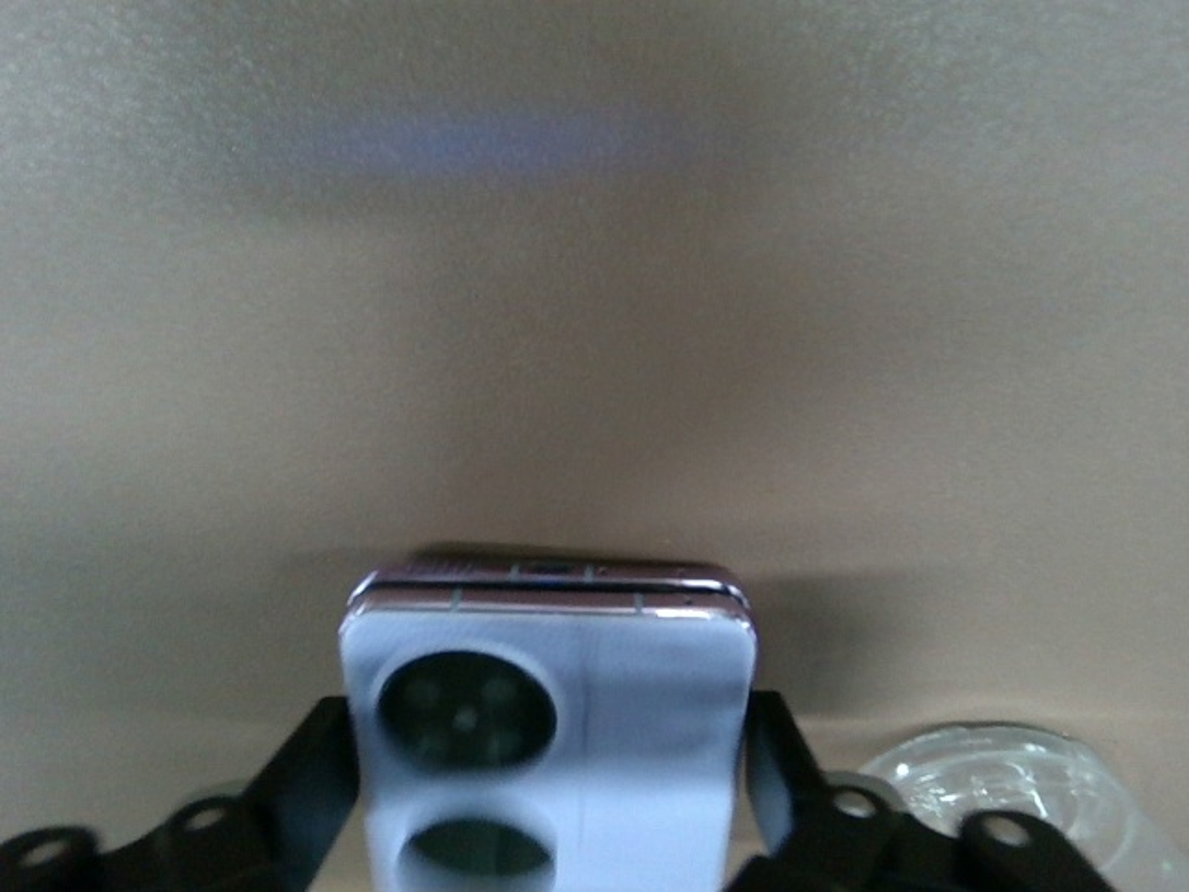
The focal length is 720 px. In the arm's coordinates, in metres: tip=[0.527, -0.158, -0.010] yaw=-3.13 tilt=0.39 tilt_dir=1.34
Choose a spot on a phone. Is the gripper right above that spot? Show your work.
Phone: at (547, 705)
Spot straight below the gripper: (551, 710)
Error right in the picture ≈ 0.003 m
Error up in the picture ≈ 0.029 m
Picture right, in the arm's axes = (cos(yaw), sin(yaw)) = (cos(-3.13), sin(-3.13)) = (-1.000, -0.012)
Picture up, in the arm's axes = (-sin(yaw), cos(yaw)) = (0.012, -1.000)
Move = error right × picture right + error up × picture up = 0.003 × (-1.000, -0.012) + 0.029 × (0.012, -1.000) = (-0.003, -0.029) m
Goal = tip + move = (0.527, -0.158) + (-0.003, -0.029) = (0.524, -0.187) m
Length of the move = √((-0.003)² + (-0.029)²) = 0.029 m
Lined up (within 0.02 m)? 0.029 ≥ 0.02, so no
